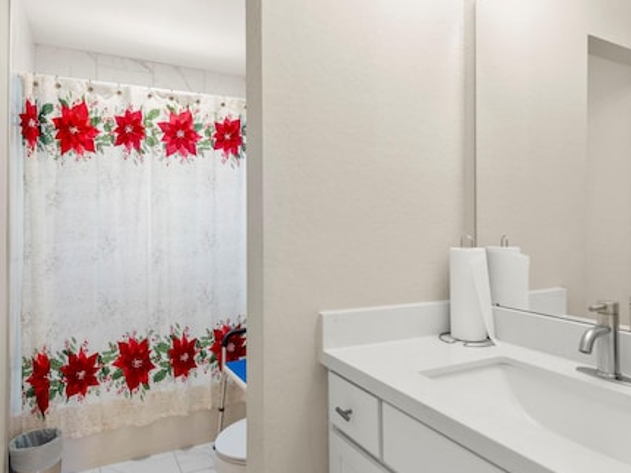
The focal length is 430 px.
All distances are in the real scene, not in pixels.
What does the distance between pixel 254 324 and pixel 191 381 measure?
1.45 m

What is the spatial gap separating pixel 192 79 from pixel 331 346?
7.82 feet

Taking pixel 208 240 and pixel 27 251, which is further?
pixel 208 240

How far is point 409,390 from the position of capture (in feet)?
3.19

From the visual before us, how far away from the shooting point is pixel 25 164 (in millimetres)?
1942

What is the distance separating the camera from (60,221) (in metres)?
2.05

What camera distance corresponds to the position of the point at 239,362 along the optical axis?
2.32 metres

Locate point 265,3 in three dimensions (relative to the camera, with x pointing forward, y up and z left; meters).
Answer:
(1.13, 0.64, 0.14)

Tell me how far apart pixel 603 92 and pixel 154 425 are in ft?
8.13

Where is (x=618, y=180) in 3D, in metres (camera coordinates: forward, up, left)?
(1.17, 0.15, -0.77)

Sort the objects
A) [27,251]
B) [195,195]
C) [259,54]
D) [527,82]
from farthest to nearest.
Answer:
[195,195] → [27,251] → [527,82] → [259,54]

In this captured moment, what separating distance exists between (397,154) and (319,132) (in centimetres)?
28

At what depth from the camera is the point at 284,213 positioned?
1182 mm

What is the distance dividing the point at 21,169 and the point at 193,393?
4.93ft

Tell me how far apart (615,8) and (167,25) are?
203 centimetres

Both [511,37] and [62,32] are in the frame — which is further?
[62,32]

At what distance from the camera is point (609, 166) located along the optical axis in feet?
3.87

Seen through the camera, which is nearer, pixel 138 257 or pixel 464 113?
pixel 464 113

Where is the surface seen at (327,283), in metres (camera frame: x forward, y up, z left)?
(1.26, -0.13, -0.03)

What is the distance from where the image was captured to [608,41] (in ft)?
3.80

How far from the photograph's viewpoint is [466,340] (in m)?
1.37

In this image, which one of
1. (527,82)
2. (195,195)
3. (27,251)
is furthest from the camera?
(195,195)

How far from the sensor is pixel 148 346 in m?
2.31
